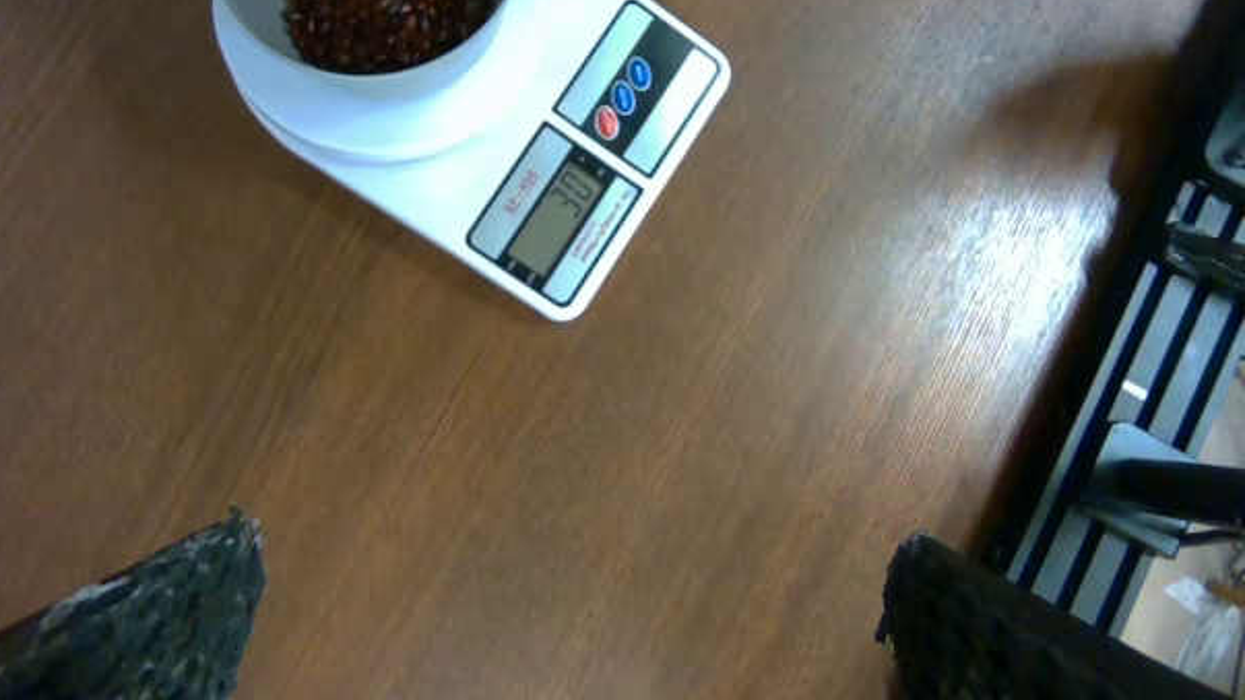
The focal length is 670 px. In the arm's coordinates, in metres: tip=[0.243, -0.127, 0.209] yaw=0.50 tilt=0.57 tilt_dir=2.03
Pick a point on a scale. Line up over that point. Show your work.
Scale: pixel (517, 160)
Where the gripper would land: (569, 456)
Gap right in the image ≈ -0.027 m
Gap up in the image ≈ 0.134 m
Image right, in the arm's axes = (cos(yaw), sin(yaw)) = (cos(0.50), sin(0.50)) = (0.878, 0.479)
Image up, in the arm's axes = (-sin(yaw), cos(yaw)) = (-0.479, 0.878)
Move = gap right × image right + gap up × image up = -0.027 × (0.878, 0.479) + 0.134 × (-0.479, 0.878) = (-0.088, 0.105) m
Target = tip + move = (0.243, -0.127) + (-0.088, 0.105) = (0.155, -0.022) m
Distance to move = √((-0.088)² + 0.105²) = 0.137 m
Already lined up (within 0.02 m)? 0.137 ≥ 0.02, so no
